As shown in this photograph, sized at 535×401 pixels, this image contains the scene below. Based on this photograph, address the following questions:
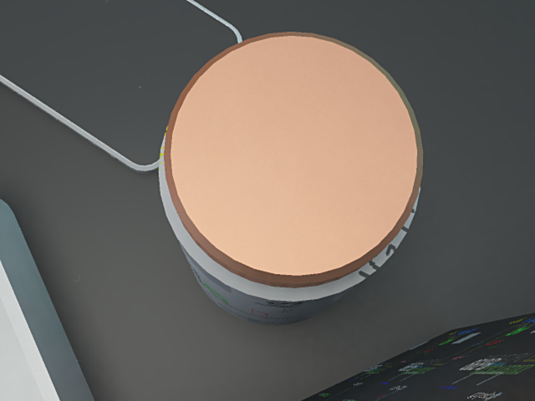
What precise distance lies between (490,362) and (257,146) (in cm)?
8.0

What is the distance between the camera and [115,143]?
0.377 m

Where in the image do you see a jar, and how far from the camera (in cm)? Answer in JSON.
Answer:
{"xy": [289, 174], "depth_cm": 22.8}

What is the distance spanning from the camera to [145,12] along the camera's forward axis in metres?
0.389

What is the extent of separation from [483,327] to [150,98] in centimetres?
17.1

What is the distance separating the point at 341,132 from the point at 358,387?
10.4cm

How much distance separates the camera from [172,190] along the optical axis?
0.746 ft

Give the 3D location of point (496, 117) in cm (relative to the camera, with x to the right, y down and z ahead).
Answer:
(10.2, -3.7, 39.3)

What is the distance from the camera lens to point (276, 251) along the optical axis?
0.224 m

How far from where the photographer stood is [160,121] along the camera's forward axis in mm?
379

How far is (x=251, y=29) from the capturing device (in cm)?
39.7

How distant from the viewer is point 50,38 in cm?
38.5

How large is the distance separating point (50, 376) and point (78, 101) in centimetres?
12.9

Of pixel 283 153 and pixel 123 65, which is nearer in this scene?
pixel 283 153

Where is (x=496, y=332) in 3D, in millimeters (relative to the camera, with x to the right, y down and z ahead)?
(67, 39, 258)

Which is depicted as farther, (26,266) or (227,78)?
(26,266)

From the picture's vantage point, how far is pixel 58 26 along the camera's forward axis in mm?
386

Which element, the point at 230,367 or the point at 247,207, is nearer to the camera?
the point at 247,207
